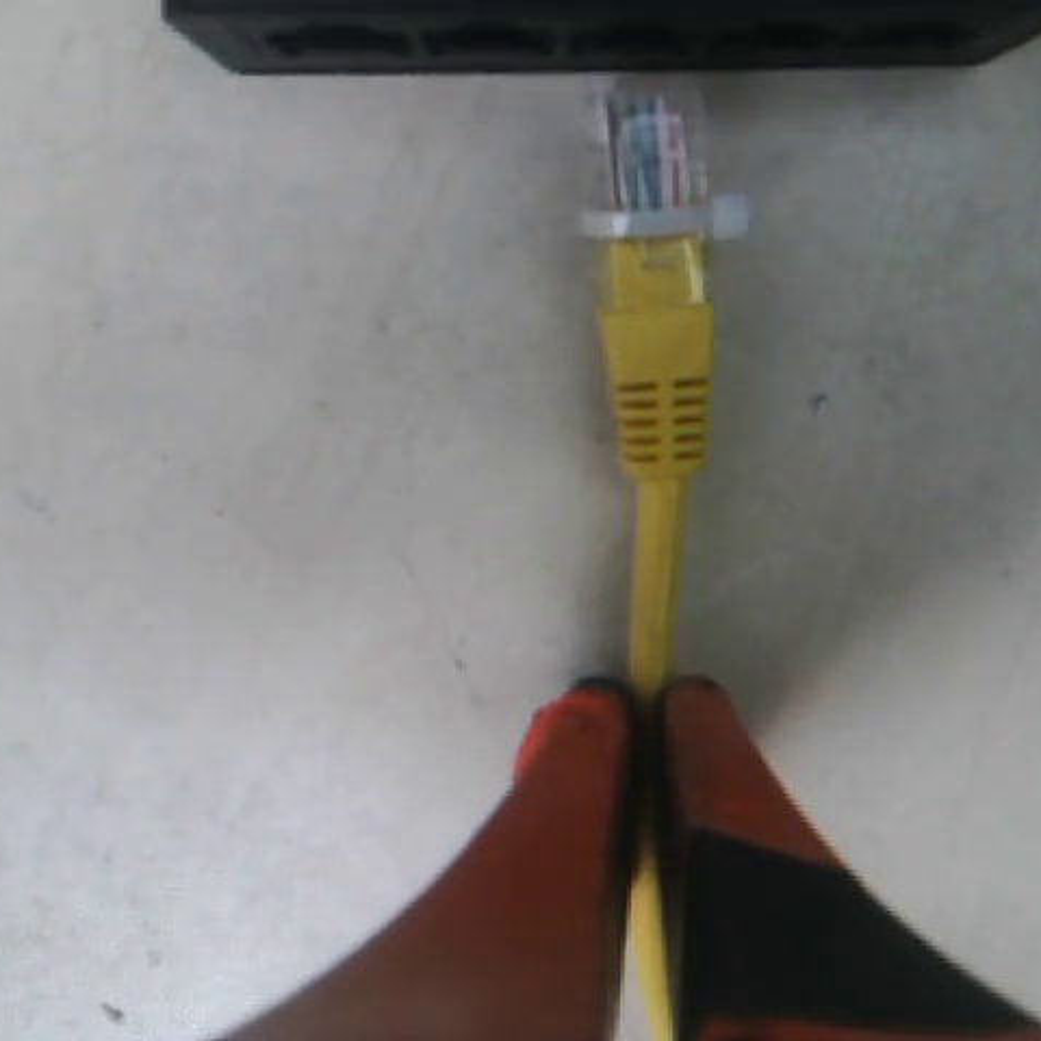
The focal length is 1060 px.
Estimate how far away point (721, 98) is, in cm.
11.8
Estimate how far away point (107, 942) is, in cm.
12.5
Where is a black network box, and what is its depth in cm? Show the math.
Position in the image: (250, 33)
Endpoints: (187, 36), (1035, 36)
Size in the image = 1035 - 187 = 848 px
Physical size ~ 8.6 cm
Distance = focal length * physical size / size in the image = 1060 * 8.6 / 848 = 10.8 cm
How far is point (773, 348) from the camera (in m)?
0.12
